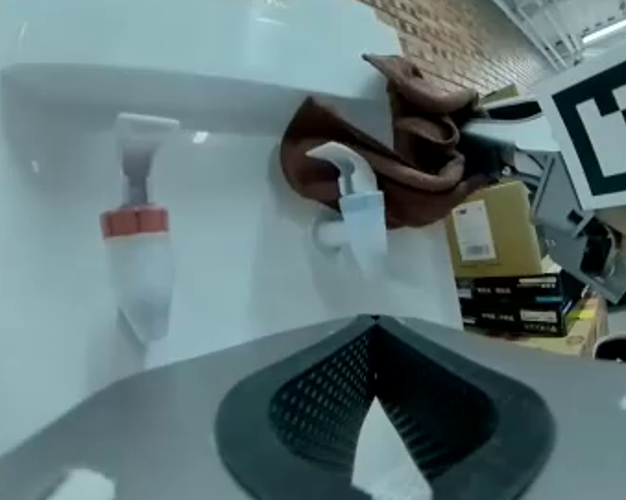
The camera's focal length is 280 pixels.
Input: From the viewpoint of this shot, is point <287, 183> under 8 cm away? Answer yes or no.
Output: no
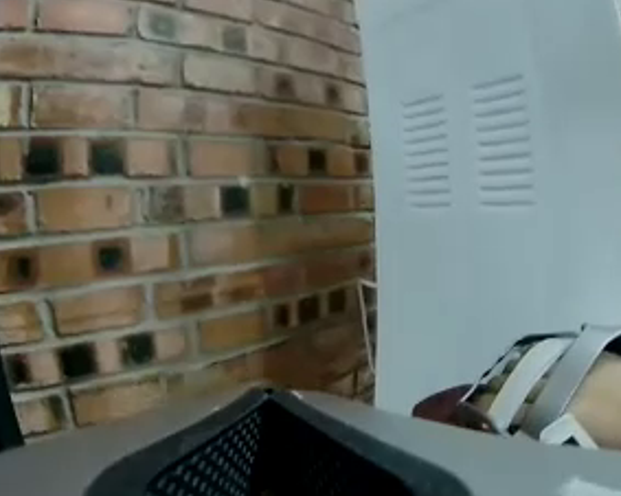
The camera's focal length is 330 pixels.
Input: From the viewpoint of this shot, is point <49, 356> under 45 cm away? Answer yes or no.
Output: yes
